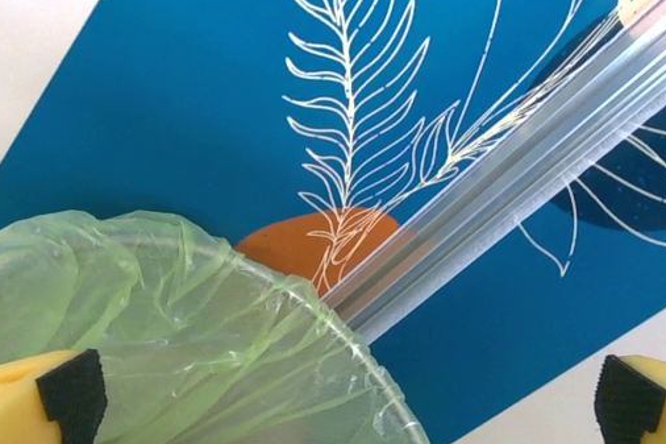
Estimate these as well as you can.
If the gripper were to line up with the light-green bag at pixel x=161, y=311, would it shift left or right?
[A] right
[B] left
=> B
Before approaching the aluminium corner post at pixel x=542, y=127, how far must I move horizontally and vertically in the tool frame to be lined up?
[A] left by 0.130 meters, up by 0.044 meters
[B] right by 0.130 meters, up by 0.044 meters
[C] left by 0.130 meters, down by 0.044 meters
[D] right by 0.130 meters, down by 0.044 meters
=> D
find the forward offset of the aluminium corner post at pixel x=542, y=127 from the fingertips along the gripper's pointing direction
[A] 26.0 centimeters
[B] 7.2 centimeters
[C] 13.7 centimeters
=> A
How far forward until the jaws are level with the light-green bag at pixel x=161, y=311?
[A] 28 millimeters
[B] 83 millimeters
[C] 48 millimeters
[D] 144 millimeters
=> D
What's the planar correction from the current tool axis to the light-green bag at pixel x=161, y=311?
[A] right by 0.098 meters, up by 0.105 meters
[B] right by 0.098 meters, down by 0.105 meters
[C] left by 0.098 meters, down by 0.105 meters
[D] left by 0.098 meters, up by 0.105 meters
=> C
